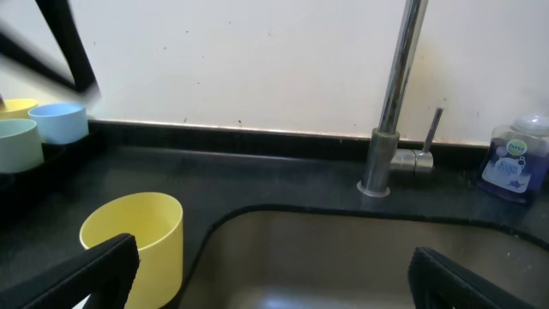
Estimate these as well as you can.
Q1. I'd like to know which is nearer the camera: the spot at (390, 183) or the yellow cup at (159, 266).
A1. the yellow cup at (159, 266)

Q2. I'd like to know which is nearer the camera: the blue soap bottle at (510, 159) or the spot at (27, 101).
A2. the blue soap bottle at (510, 159)

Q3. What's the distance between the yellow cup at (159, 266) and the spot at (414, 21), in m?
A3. 0.374 meters

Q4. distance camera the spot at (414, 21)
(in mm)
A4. 332 millimeters

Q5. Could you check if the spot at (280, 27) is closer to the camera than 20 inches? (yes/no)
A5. yes

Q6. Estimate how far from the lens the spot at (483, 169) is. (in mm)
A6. 465 millimeters

